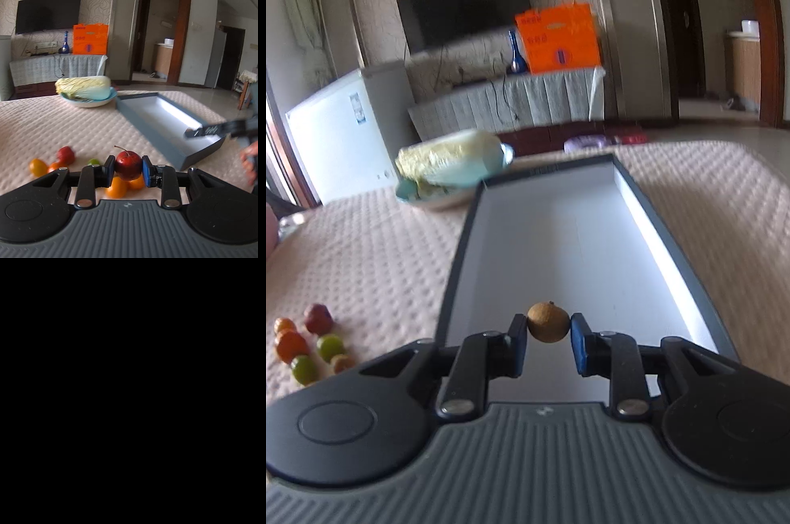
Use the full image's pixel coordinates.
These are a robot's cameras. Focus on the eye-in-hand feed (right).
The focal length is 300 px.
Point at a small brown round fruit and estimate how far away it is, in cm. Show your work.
Position in the image: (548, 328)
Edge pixels: (527, 322), (569, 322)
Apparent size = 569 - 527 = 42 px
True size ~ 1.8 cm
Depth = focal length * true size / apparent size = 300 * 1.8 / 42 = 12.9 cm
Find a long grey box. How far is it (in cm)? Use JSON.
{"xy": [542, 242], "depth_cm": 29.9}
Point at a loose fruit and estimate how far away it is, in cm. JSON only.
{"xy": [303, 347], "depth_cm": 21.8}
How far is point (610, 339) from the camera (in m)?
0.097
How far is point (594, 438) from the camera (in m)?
0.047
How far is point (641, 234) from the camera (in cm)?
28.4
